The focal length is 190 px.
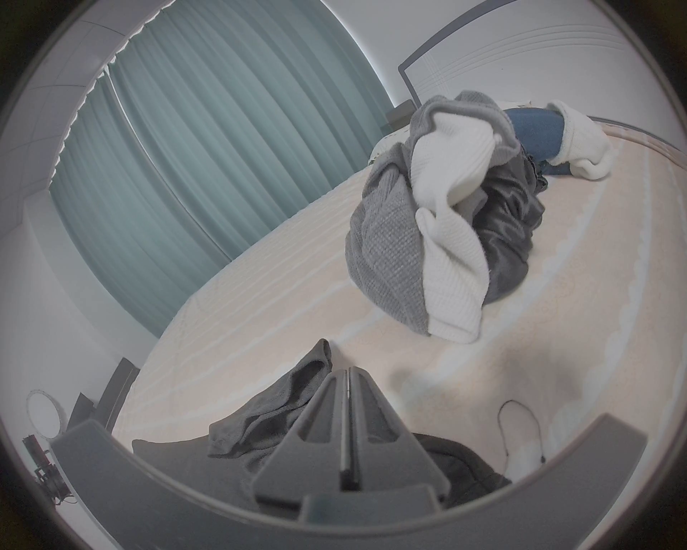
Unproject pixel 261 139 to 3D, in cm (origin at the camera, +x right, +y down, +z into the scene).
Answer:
(-54.3, -90.0, 100.8)

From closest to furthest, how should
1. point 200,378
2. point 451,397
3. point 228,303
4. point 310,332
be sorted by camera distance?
point 451,397
point 310,332
point 200,378
point 228,303

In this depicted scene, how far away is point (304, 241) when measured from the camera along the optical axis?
0.495m

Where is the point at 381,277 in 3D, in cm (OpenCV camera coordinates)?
(2.7, 0.2, 12.8)

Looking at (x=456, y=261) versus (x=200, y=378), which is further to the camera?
(x=200, y=378)

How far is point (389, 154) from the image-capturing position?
0.544 ft

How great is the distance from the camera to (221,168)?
1029mm

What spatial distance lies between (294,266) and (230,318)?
0.190 m

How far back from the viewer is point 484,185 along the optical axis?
10.3cm

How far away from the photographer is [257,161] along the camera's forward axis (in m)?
1.070

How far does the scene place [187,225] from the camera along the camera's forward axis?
3.732 ft

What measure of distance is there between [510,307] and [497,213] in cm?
6.8

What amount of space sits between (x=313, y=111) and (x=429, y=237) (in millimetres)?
1413

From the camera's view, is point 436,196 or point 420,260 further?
point 420,260

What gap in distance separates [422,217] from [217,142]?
148.6cm

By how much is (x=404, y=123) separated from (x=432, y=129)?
1330 millimetres

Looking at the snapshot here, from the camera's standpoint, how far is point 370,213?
0.162 meters

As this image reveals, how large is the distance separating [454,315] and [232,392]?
258mm

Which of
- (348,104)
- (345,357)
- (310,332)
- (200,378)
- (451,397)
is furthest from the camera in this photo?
(348,104)

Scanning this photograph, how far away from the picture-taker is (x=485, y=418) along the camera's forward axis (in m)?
0.070

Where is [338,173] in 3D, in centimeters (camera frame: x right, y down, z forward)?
(-3.2, -72.1, 123.2)

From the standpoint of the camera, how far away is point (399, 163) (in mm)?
162

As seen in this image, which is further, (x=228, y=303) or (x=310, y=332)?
(x=228, y=303)
